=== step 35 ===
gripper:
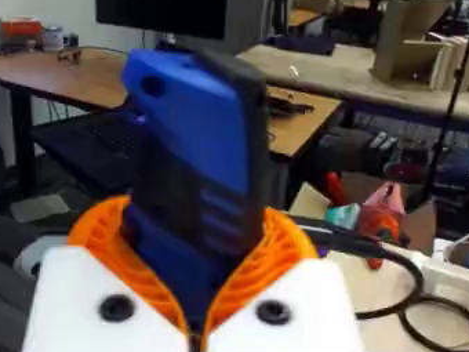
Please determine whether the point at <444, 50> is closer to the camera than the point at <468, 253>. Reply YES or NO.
NO.
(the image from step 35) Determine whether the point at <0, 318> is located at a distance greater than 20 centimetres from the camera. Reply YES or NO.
YES.
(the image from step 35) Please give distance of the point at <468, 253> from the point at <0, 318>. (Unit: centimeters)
79
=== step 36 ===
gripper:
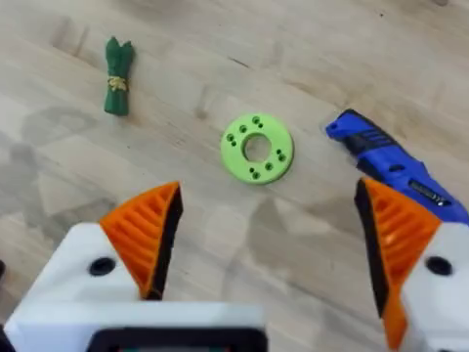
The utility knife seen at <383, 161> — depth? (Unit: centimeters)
39
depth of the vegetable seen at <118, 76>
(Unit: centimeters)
48
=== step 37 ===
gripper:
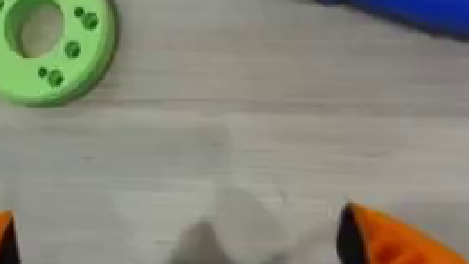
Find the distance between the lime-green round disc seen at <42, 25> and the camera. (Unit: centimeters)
40
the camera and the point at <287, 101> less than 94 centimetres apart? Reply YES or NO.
YES.
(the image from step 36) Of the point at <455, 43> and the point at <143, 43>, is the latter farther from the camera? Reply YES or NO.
YES.
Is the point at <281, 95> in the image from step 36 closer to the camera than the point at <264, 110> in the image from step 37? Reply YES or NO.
NO.
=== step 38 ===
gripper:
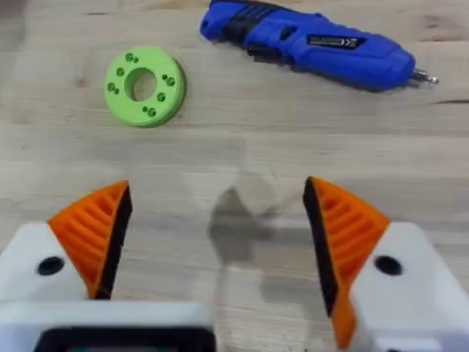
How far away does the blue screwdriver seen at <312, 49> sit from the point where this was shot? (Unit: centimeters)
33
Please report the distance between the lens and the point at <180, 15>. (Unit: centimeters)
40
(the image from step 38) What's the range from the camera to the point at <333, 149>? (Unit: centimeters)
36
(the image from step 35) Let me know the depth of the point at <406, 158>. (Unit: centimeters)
266
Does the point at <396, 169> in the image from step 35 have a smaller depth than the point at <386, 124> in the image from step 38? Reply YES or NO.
NO.
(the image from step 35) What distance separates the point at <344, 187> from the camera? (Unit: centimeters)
110
